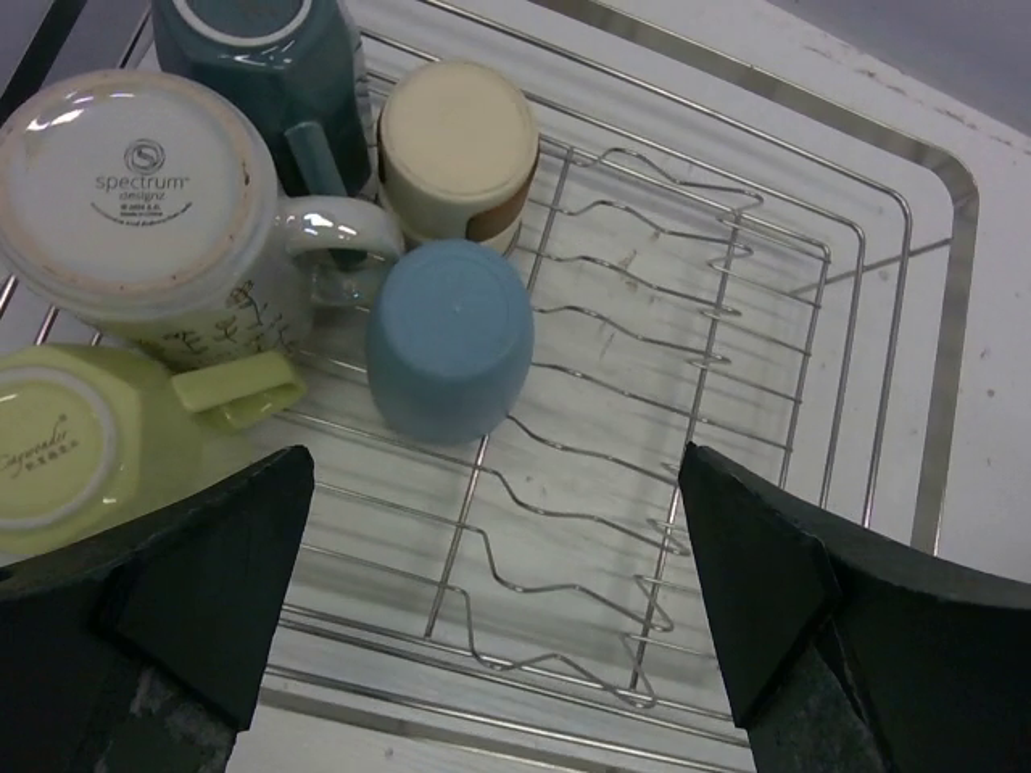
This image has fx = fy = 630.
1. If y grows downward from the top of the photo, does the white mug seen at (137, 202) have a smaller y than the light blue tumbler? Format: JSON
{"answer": "yes"}
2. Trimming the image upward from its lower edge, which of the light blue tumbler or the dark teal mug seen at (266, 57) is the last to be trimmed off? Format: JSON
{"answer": "the dark teal mug"}
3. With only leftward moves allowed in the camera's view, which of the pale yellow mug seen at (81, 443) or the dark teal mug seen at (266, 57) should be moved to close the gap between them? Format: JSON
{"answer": "the dark teal mug"}
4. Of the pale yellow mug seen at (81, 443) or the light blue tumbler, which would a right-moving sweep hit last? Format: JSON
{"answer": "the light blue tumbler"}
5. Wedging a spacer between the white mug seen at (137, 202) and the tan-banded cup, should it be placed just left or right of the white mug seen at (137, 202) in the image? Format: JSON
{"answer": "right"}
